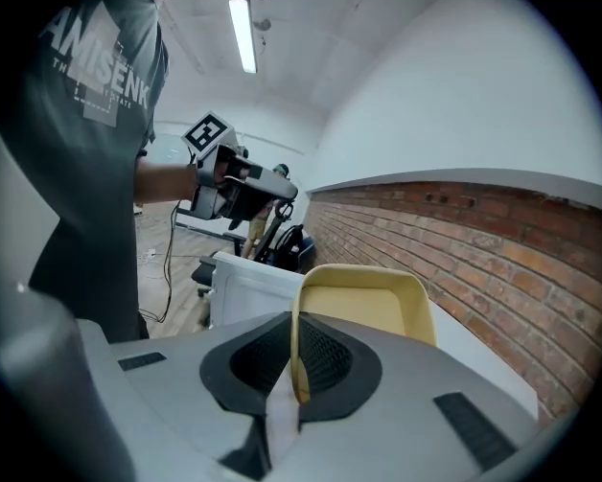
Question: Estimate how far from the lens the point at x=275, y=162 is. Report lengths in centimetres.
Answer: Around 240.7 centimetres.

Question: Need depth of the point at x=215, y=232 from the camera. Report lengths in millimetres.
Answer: 2617 millimetres from the camera.

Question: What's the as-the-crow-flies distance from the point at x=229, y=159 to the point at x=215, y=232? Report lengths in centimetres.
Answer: It comes to 292.4 centimetres.

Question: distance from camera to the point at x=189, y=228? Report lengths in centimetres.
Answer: Estimated at 249.3 centimetres.

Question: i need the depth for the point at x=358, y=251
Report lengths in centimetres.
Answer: Its depth is about 91.4 centimetres.

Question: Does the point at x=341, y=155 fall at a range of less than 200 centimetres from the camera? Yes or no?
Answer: Yes

